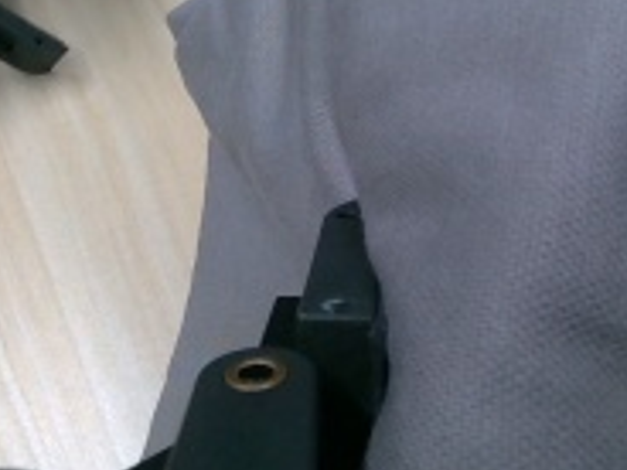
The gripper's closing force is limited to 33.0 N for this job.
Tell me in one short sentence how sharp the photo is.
The photo is soft and slightly blurry, with little fine detail.
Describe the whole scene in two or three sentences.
A grey cloth lies over a pale wood-look surface and fills most of the view. A black gripper finger reaches up from the bottom and presses against the cloth, where folds run away from its tip. Part of another dark object shows in the top left corner.
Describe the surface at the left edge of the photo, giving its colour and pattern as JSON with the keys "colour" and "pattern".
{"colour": "pale beige", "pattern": "wood grain streaks"}
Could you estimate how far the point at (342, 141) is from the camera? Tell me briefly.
Depth: 105 mm.
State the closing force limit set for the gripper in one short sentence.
The closing force limit is 33.0 N.
